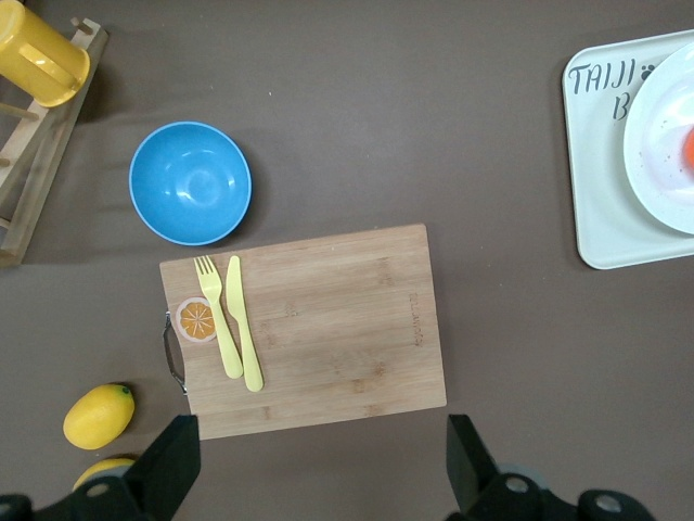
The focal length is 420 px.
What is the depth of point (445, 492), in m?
0.57
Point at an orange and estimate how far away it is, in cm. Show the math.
Location: (193, 315)
Opposite edges: (189, 298), (198, 342)
Span in the image = sqrt((198 - 189)**2 + (342 - 298)**2) = 45 px
Actual span ~ 5.7 cm
Distance from the camera = focal length * actual span / span in the image = 420 * 5.7 / 45 = 53.2 cm
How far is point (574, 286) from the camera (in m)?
0.53
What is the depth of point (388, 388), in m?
0.54
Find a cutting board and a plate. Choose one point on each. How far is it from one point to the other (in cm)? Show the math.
Cutting board: pixel (341, 306), depth ~ 52.2 cm
Plate: pixel (658, 127), depth ~ 50.5 cm
Difference in the image plane ~ 44.3 cm
Depth difference = 52.2 - 50.5 = 1.7 cm
Total distance = sqrt(difference in the image plane**2 + depth difference**2) = sqrt(44.3**2 + 1.7**2) = 44.3 cm
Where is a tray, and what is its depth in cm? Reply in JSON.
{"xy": [618, 233], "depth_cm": 52.2}
